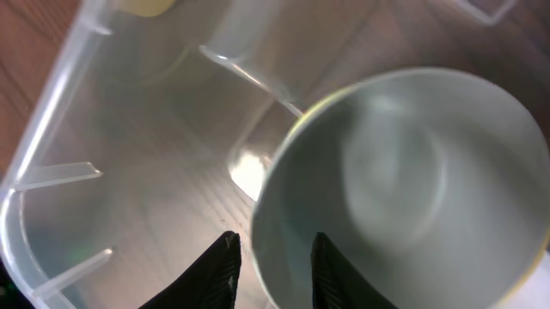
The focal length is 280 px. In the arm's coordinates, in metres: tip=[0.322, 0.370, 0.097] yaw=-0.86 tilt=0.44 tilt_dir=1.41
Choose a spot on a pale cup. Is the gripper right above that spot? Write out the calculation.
Pale cup: pixel (404, 189)
Going straight down, the gripper lands at: (316, 189)
Error right in the image ≈ 0.053 m
Error up in the image ≈ 0.007 m
Image right, in the arm's axes = (cos(yaw), sin(yaw)) = (cos(-0.86), sin(-0.86)) = (0.652, -0.758)
Image up, in the arm's axes = (-sin(yaw), cos(yaw)) = (0.758, 0.652)
Move = error right × image right + error up × image up = 0.053 × (0.652, -0.758) + 0.007 × (0.758, 0.652) = (0.040, -0.036) m
New position = tip + move = (0.322, 0.370) + (0.040, -0.036) = (0.362, 0.334) m
Length of the move = √(0.040² + (-0.036)²) = 0.054 m
Lined up (within 0.02 m)? 0.054 ≥ 0.02, so no
